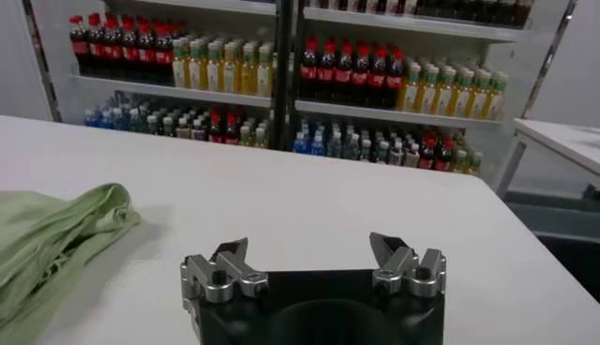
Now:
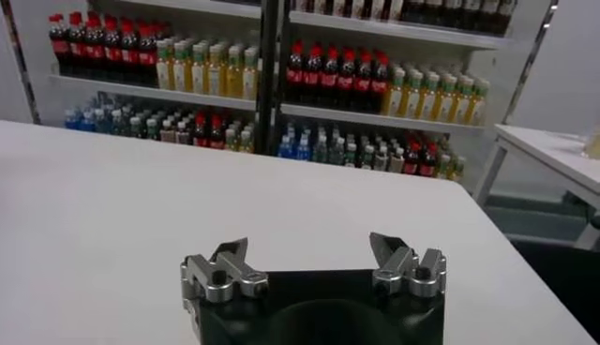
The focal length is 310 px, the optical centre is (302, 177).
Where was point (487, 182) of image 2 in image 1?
[505, 177]
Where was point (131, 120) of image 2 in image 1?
[148, 118]
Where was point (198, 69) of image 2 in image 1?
[213, 67]
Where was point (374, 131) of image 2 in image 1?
[389, 127]
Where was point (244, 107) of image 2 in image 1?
[258, 104]
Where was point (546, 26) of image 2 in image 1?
[568, 18]
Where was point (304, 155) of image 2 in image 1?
[318, 151]
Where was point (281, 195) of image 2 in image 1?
[302, 190]
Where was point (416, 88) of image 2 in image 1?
[432, 83]
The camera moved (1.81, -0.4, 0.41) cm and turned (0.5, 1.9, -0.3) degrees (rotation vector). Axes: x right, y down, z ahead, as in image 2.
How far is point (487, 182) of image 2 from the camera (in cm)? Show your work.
In image 1: (505, 177)
Lens distortion: small
Corrected for the turn = (505, 177) rotated by (-0.5, -1.9, 0.3) degrees = (491, 181)
Disparity in x = 491 - 487 = 4 px, too small to triangulate
Depth ≈ 124.8 cm
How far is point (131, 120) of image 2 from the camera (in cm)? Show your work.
In image 1: (148, 118)
Lens distortion: small
Corrected for the turn = (148, 118) rotated by (-0.5, -1.9, 0.3) degrees = (136, 119)
Disparity in x = 136 - 131 = 5 px, too small to triangulate
Depth ≈ 137.9 cm
